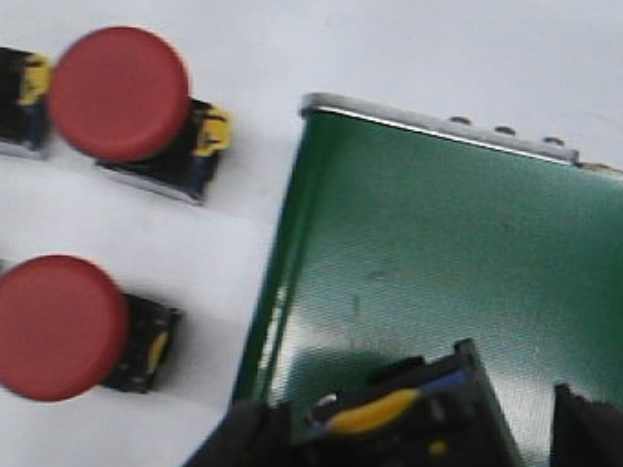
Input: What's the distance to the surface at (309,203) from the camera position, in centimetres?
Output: Around 25.1 cm
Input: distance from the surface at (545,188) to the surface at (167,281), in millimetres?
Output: Around 138 mm
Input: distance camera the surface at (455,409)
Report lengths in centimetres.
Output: Around 11.7 cm
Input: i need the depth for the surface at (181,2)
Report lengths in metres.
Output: Around 0.335 m
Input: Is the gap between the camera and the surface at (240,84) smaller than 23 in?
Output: Yes
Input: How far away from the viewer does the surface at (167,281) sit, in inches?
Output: Around 12.5 in
